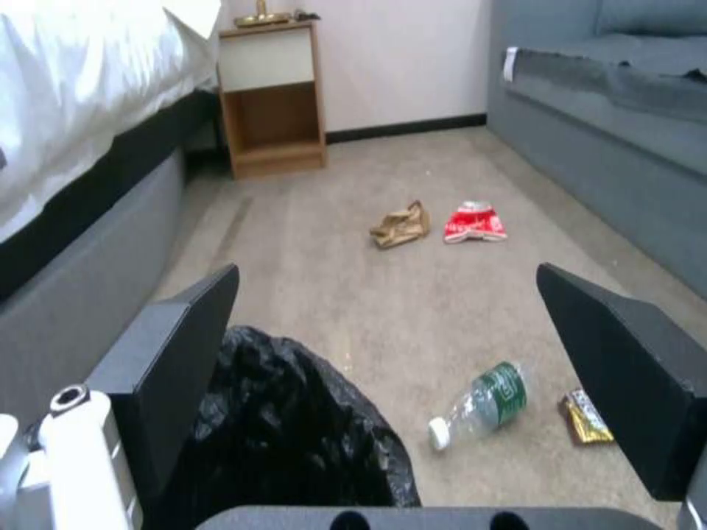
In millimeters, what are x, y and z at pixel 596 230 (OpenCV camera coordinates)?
(642, -77, 960)

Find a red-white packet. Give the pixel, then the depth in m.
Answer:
[476,221], 0.998 m

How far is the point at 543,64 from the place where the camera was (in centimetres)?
118.2

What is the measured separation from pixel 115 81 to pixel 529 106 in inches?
50.22

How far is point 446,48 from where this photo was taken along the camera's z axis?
1.726 metres

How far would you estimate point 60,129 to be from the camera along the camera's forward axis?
0.603m

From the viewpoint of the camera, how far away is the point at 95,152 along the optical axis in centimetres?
72.2

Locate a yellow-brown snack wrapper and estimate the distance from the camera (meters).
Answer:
(585,418), 0.531 meters

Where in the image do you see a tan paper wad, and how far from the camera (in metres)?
[399,226], 1.000 metres

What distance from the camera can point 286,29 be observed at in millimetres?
1355

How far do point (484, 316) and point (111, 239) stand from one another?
31.56 inches

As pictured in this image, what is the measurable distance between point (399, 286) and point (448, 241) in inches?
8.60

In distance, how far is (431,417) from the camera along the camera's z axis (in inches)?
22.59

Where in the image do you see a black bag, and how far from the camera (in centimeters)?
(295, 433), 27.1 centimeters

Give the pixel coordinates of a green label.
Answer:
(507,393)

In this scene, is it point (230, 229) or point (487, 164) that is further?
point (487, 164)

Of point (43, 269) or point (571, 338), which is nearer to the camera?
point (571, 338)

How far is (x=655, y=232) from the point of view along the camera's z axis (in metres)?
0.808

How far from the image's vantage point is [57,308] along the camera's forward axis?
629mm

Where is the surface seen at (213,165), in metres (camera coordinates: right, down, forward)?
(-0.689, -0.377, 1.747)

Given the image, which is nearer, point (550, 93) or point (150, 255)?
point (150, 255)

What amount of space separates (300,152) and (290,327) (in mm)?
906
